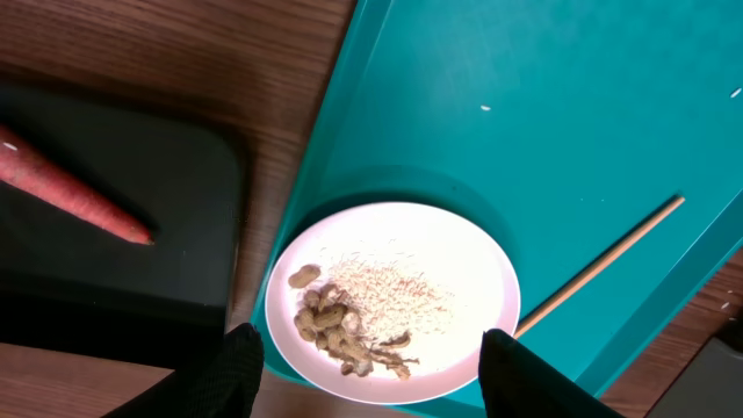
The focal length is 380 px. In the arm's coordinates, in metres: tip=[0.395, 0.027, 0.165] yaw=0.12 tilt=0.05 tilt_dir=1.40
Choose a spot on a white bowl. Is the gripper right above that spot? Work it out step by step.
White bowl: at (424, 230)
Where the gripper would land: (367, 161)
Gap right in the image ≈ 0.040 m
Gap up in the image ≈ -0.047 m
Image right, in the arm's axes = (cos(yaw), sin(yaw)) = (cos(0.12), sin(0.12)) = (0.993, 0.120)
Image up, in the arm's axes = (-sin(yaw), cos(yaw)) = (-0.120, 0.993)
Move = gap right × image right + gap up × image up = 0.040 × (0.993, 0.120) + (-0.047) × (-0.120, 0.993) = (0.045, -0.042) m
New position = tip + move = (0.395, 0.027) + (0.045, -0.042) = (0.440, -0.015) m
Distance to move = √(0.045² + (-0.042)²) = 0.062 m
Lined up (within 0.02 m)? 0.062 ≥ 0.02, so no
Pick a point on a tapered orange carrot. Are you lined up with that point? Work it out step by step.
Tapered orange carrot: at (29, 172)
Where the gripper would land: (367, 161)
Gap right in the image ≈ -0.207 m
Gap up in the image ≈ -0.002 m
Image right, in the arm's axes = (cos(yaw), sin(yaw)) = (cos(0.12), sin(0.12)) = (0.993, 0.120)
Image up, in the arm's axes = (-sin(yaw), cos(yaw)) = (-0.120, 0.993)
Move = gap right × image right + gap up × image up = -0.207 × (0.993, 0.120) + (-0.002) × (-0.120, 0.993) = (-0.205, -0.027) m
New position = tip + move = (0.395, 0.027) + (-0.205, -0.027) = (0.190, 0.000) m
Distance to move = √((-0.205)² + (-0.027)²) = 0.207 m
Lined up (within 0.02 m)? 0.207 ≥ 0.02, so no
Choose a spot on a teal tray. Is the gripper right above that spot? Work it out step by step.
Teal tray: at (527, 114)
Where the gripper would land: (367, 161)
Gap right in the image ≈ 0.099 m
Gap up in the image ≈ 0.031 m
Image right, in the arm's axes = (cos(yaw), sin(yaw)) = (cos(0.12), sin(0.12)) = (0.993, 0.120)
Image up, in the arm's axes = (-sin(yaw), cos(yaw)) = (-0.120, 0.993)
Move = gap right × image right + gap up × image up = 0.099 × (0.993, 0.120) + 0.031 × (-0.120, 0.993) = (0.095, 0.043) m
New position = tip + move = (0.395, 0.027) + (0.095, 0.043) = (0.490, 0.070) m
Distance to move = √(0.095² + 0.043²) = 0.104 m
Lined up (within 0.02 m)? 0.104 ≥ 0.02, so no
